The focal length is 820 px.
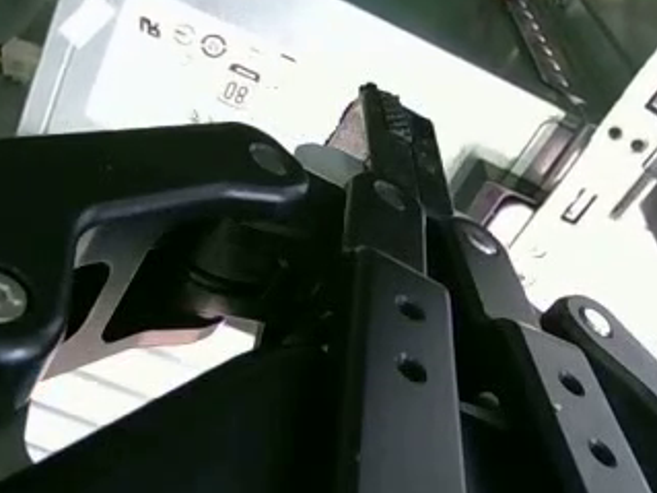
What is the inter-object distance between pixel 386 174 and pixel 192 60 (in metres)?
0.101

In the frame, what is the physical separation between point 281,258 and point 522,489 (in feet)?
0.145

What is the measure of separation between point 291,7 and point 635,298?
1.044ft

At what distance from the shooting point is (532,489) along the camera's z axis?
0.084 meters

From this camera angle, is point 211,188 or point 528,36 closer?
point 211,188

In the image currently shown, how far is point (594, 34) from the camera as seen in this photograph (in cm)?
26.9

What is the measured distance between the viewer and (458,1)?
0.252 metres

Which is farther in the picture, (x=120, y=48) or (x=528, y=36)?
(x=528, y=36)

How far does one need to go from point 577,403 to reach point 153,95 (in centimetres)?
15.9

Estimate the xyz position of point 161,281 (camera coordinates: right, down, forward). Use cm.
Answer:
(-2.2, 0.4, 10.7)

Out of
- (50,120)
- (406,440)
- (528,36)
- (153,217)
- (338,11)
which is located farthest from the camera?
(528,36)

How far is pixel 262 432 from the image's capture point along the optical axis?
78mm

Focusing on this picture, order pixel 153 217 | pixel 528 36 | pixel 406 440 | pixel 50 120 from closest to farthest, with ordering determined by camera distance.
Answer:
1. pixel 406 440
2. pixel 153 217
3. pixel 50 120
4. pixel 528 36

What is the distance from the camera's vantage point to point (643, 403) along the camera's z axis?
0.343 feet

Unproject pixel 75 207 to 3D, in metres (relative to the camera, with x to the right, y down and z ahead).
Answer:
(-0.027, -0.004, 0.088)

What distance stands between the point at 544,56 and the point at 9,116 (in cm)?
16.5

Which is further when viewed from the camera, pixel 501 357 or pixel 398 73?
pixel 398 73

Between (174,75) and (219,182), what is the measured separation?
120 millimetres

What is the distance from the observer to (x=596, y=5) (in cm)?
27.4

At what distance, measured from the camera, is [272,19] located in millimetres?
205

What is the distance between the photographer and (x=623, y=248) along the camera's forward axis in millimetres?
432

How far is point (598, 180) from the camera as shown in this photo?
214 mm

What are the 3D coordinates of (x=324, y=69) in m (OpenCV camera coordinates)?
(-0.001, -0.047, 0.212)
